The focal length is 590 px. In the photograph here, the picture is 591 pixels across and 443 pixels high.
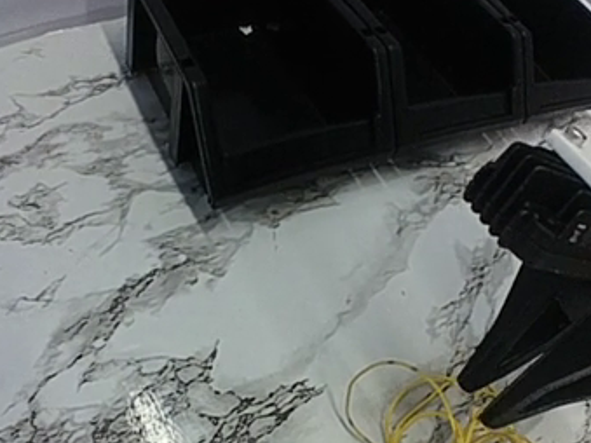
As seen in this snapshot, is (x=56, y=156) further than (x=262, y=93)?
No

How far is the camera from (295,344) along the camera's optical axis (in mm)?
300

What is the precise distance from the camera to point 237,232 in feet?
1.095

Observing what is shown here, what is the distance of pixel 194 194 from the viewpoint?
343 millimetres

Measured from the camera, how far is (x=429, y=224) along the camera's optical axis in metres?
0.366

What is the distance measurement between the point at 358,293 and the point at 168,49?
0.169m

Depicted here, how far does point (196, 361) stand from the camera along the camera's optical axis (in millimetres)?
284

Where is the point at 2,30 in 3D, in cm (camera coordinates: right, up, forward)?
(-22.7, 15.1, 40.6)

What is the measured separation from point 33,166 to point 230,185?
12.7cm

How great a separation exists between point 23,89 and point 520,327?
0.339 metres

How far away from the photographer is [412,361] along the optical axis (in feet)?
1.005

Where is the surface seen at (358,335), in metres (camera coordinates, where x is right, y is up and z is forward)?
(0.033, -0.061, 0.309)

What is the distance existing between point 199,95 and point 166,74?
0.051 meters

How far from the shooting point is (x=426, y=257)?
1.148ft

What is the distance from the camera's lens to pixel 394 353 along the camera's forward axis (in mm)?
307

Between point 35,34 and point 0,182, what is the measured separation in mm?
150

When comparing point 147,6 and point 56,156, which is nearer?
point 147,6

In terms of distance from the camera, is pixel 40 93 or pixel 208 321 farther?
pixel 40 93

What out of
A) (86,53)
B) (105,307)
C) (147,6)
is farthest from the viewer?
(86,53)

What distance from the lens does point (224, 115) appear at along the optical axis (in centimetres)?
38.2

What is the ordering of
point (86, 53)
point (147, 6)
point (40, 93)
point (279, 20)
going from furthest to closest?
point (279, 20) → point (86, 53) → point (40, 93) → point (147, 6)

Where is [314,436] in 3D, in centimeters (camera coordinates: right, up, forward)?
(0.8, -10.4, 27.2)

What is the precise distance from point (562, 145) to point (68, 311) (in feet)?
0.791
